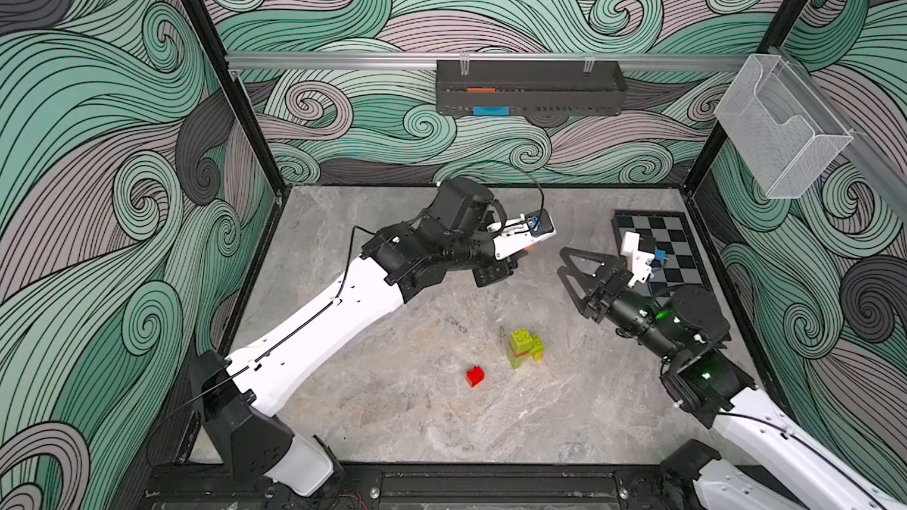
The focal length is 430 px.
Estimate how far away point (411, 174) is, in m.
1.238
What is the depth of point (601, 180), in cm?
126.5
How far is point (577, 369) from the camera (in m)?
0.898
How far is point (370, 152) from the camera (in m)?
1.240
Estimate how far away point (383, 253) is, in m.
0.496
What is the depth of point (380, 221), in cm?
116.5
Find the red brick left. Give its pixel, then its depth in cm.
(475, 376), 86.5 cm
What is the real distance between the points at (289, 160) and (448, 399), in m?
0.781
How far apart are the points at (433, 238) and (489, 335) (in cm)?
48.3
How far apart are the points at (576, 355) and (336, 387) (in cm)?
49.9
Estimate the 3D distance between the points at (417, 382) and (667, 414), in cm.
49.4
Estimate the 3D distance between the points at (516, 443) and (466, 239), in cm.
46.0
